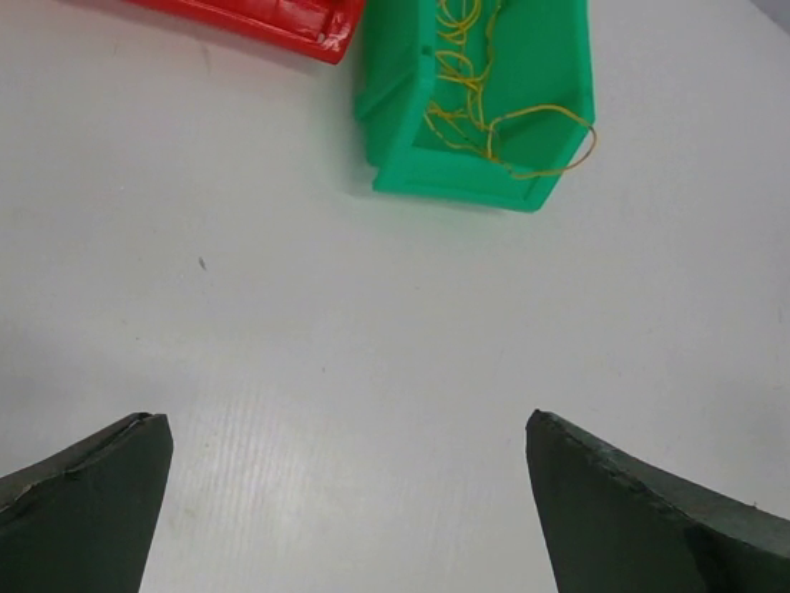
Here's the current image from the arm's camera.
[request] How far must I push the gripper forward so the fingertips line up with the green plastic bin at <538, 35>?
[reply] About 32.5cm.
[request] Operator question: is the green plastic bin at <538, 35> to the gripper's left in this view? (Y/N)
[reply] N.
